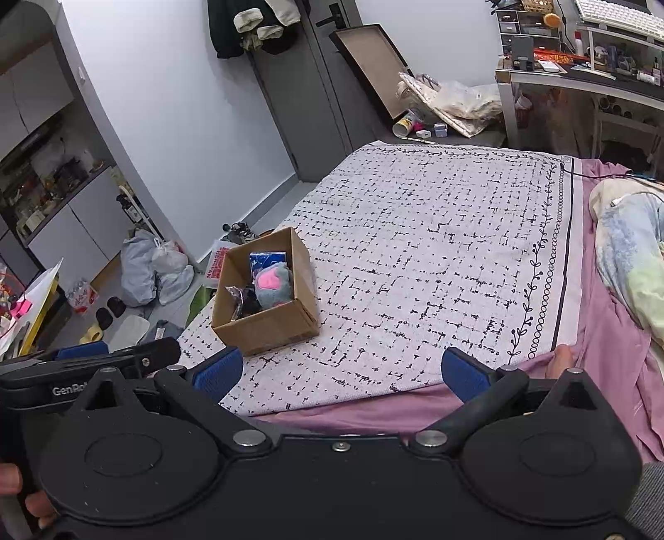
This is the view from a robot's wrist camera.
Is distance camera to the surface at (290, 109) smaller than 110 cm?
No.

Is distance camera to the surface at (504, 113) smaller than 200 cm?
Yes.

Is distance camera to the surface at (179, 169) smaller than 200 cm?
Yes.

